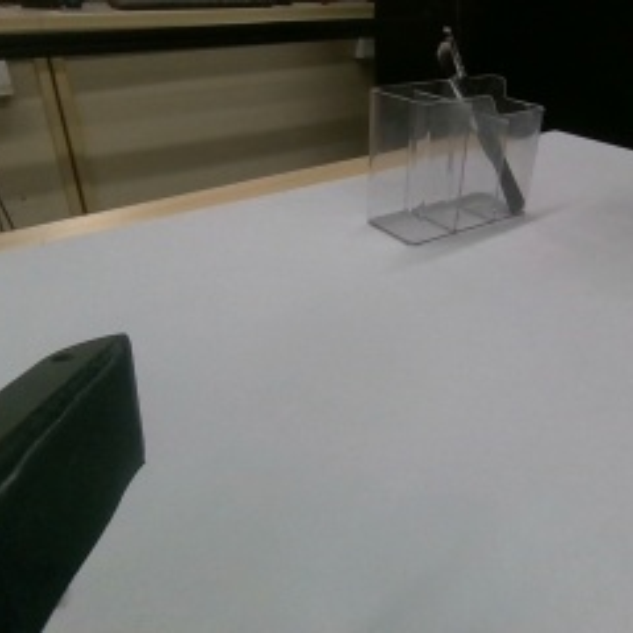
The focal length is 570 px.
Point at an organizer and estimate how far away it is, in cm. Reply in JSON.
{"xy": [452, 133], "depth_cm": 38.5}
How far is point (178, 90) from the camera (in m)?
1.507
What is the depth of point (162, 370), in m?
0.285
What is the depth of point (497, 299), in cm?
35.4
